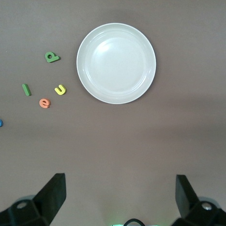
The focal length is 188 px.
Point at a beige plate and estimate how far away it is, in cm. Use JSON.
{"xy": [116, 63], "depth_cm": 48.8}
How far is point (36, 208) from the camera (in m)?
0.110
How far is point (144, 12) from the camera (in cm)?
46.0
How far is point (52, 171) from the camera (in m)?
0.579
